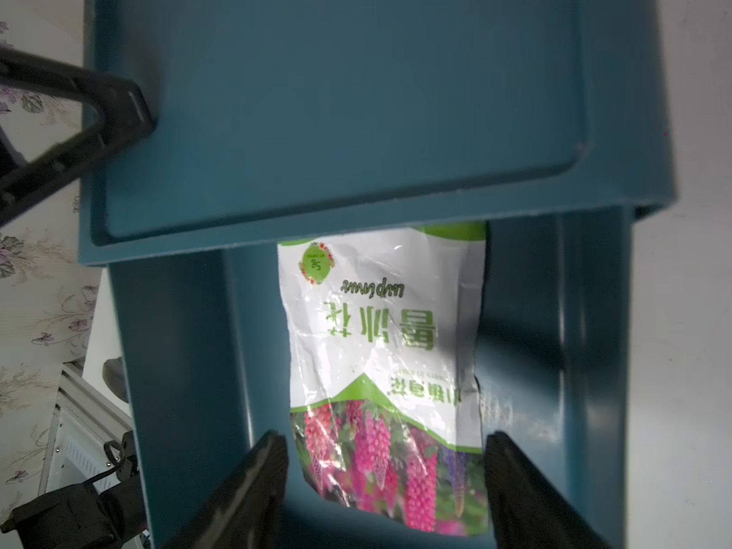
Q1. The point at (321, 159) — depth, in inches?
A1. 3.3 in.

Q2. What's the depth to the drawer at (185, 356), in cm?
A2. Looks like 16.5 cm.

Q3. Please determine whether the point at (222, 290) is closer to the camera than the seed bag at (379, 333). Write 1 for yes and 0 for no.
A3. 0

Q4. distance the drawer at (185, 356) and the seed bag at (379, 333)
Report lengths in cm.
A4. approx 10.5 cm

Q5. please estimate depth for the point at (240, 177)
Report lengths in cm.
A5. The depth is 9.6 cm.

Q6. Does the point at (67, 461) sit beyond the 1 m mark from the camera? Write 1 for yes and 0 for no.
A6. 0

